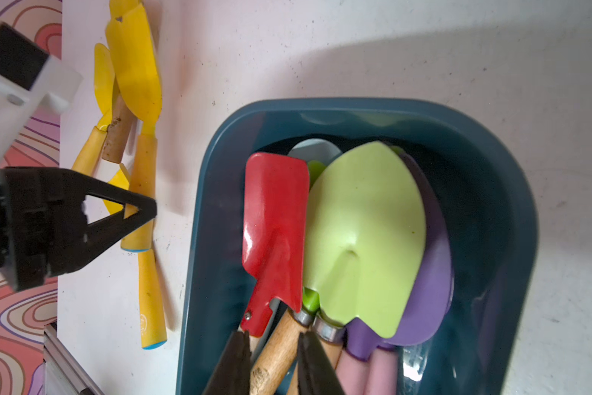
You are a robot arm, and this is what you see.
For the purple shovel at pixel <430, 299> to reach the lime-green blade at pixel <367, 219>, which vertical direction in the image does it need to move? Answer: up
Which way, left or right, should the red shovel at pixel <276, 175> be dragged across the image to reach the purple shovel at pixel <430, 299>? Answer: right
If the lime-green blade stays put, which way does the red shovel at pixel <276, 175> go to reach it, right or left? Answer: right
On screen, must the red shovel at pixel <276, 175> move down or up to reach the purple shovel at pixel <430, 299>? Answer: down
